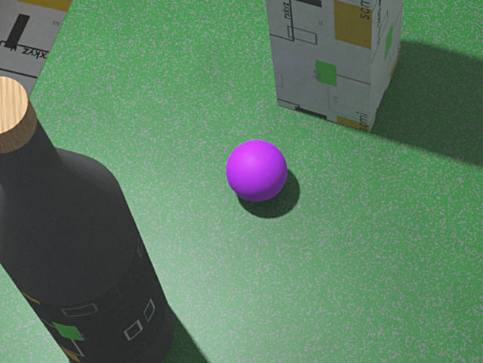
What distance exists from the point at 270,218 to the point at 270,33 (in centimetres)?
13.1

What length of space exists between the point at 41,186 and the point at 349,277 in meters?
0.291

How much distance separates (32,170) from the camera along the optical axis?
1.768 feet

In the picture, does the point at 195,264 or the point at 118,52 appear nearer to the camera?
the point at 195,264

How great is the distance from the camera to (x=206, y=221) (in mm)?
809

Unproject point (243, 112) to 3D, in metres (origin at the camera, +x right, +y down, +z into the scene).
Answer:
(0.001, -0.051, 0.846)

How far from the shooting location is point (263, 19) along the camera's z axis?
34.69 inches

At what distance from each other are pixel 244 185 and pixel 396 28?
153 mm

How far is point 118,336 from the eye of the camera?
2.250ft

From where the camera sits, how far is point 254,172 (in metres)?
0.778

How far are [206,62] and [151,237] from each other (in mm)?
147

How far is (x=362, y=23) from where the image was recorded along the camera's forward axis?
2.330ft

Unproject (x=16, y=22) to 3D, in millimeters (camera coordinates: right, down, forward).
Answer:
(-372, -263, 1904)

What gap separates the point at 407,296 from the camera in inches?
30.34

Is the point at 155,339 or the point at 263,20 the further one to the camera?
the point at 263,20

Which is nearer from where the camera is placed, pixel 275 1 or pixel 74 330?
pixel 74 330

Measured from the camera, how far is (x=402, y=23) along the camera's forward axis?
86.8cm
